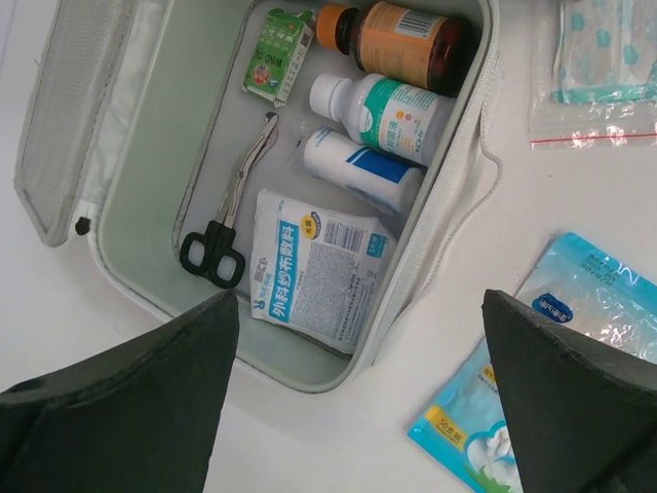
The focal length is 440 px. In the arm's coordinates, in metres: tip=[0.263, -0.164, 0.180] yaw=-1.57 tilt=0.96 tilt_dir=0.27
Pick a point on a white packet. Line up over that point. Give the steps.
White packet: at (322, 251)
Going straight down, the gripper lands at: (433, 285)
Error right in the image ≈ -0.086 m
Error up in the image ≈ 0.022 m
Image right, in the arm's axes = (cos(yaw), sin(yaw)) = (cos(-1.57), sin(-1.57)) = (0.001, -1.000)
Image up, in the arm's axes = (-sin(yaw), cos(yaw)) = (1.000, 0.001)
Move = error right * image right + error up * image up = -0.086 * (0.001, -1.000) + 0.022 * (1.000, 0.001) = (0.022, 0.086) m
Target = tip + move = (0.263, -0.164) + (0.022, 0.086) = (0.285, -0.078) m
Length of the move = sqrt(0.022^2 + 0.086^2) = 0.089 m
Lined up already (within 0.02 m)? 0.089 >= 0.02, so no
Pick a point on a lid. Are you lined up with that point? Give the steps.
Lid: at (83, 51)
Going straight down, the gripper lands at: (433, 285)
Error right in the image ≈ -0.277 m
Error up in the image ≈ 0.183 m
Image right, in the arm's axes = (cos(yaw), sin(yaw)) = (cos(-1.57), sin(-1.57)) = (0.001, -1.000)
Image up, in the arm's axes = (-sin(yaw), cos(yaw)) = (1.000, 0.001)
Move = error right * image right + error up * image up = -0.277 * (0.001, -1.000) + 0.183 * (1.000, 0.001) = (0.183, 0.277) m
Target = tip + move = (0.263, -0.164) + (0.183, 0.277) = (0.446, 0.113) m
Length of the move = sqrt(0.183^2 + 0.277^2) = 0.332 m
Lined up (within 0.02 m)? 0.332 >= 0.02, so no
